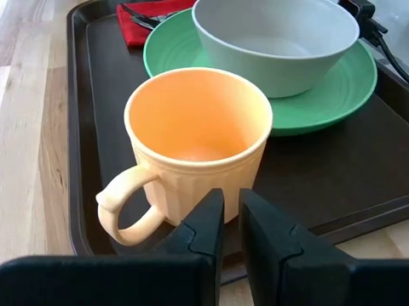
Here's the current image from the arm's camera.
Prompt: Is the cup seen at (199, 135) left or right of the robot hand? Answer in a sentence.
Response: Measured against the claw, the cup seen at (199, 135) lies left.

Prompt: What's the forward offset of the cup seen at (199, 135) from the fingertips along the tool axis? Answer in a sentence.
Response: The forward offset of the cup seen at (199, 135) from the gripper's fingertips along the approach axis is 12.0 cm.

